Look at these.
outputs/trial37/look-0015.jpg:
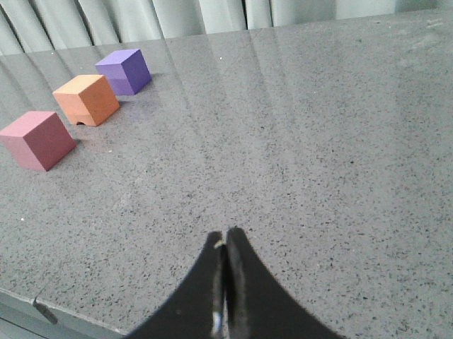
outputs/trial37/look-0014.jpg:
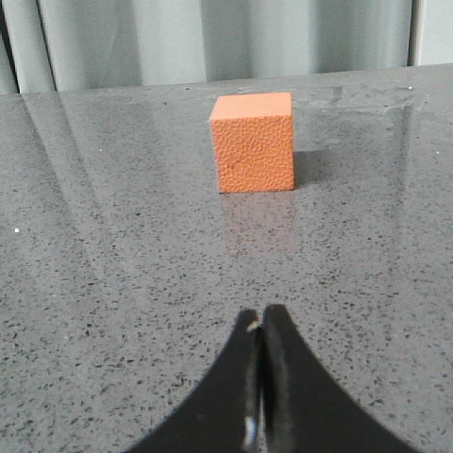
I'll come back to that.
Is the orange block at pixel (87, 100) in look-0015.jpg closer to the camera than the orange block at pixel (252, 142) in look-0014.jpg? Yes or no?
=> No
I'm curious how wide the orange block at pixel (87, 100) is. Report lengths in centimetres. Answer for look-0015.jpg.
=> 8.3 cm
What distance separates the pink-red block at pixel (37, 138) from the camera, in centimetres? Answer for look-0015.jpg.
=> 45.6 cm
